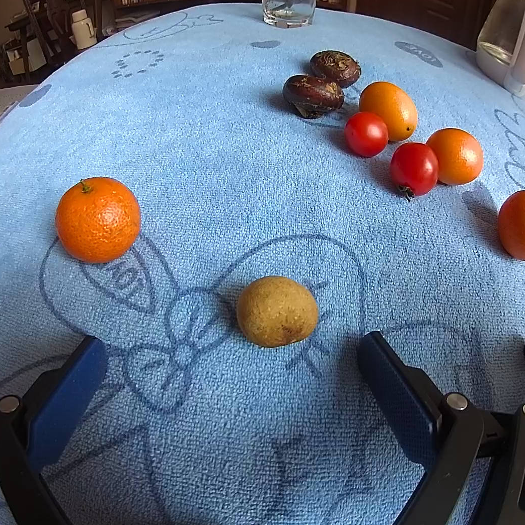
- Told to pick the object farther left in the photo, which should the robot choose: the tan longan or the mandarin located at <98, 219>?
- the mandarin
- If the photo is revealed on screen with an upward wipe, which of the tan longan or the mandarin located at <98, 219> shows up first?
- the tan longan
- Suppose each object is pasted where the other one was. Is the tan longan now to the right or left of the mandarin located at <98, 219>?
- left
